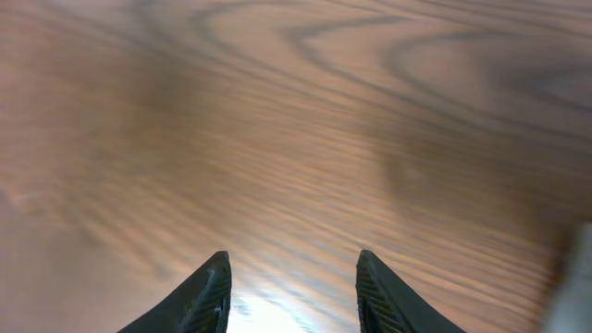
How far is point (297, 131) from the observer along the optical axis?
0.262 m

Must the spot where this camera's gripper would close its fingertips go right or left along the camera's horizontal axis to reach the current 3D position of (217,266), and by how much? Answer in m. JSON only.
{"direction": "left", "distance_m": 0.020}

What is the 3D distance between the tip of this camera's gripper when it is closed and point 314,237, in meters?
0.144

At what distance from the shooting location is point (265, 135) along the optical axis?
26.8cm

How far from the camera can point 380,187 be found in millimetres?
235

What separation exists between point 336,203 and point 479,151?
116 millimetres

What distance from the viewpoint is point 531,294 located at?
197 mm

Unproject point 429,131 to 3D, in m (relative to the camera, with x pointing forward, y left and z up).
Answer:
(0.238, -0.108, 0.027)

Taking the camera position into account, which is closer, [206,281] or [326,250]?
[206,281]

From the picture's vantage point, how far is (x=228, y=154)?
270 mm

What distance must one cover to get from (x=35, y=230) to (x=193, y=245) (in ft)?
0.577

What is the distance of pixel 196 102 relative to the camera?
0.292m

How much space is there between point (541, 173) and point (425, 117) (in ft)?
0.291

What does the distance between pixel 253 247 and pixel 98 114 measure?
0.223 meters

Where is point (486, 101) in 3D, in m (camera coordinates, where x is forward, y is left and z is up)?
(0.234, -0.151, 0.050)

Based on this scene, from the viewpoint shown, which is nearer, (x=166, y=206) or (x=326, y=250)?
(x=326, y=250)

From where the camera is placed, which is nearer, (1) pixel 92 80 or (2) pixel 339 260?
(2) pixel 339 260

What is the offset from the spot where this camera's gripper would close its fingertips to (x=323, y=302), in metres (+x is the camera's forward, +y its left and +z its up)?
(0.129, -0.023, -0.068)

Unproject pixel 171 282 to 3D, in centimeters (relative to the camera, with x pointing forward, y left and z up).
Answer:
(25.3, 10.3, -9.9)

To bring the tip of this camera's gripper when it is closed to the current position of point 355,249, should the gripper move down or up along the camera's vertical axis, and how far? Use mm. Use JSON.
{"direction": "down", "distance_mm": 29}

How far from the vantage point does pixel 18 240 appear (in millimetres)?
297

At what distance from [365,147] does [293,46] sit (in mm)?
120

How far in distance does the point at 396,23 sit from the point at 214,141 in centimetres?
19.6

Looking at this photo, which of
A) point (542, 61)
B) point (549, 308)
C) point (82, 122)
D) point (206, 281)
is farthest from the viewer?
point (82, 122)

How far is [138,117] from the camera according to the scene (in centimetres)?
30.3

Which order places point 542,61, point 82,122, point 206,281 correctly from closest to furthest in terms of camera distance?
point 206,281 < point 542,61 < point 82,122

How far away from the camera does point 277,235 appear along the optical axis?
0.243m
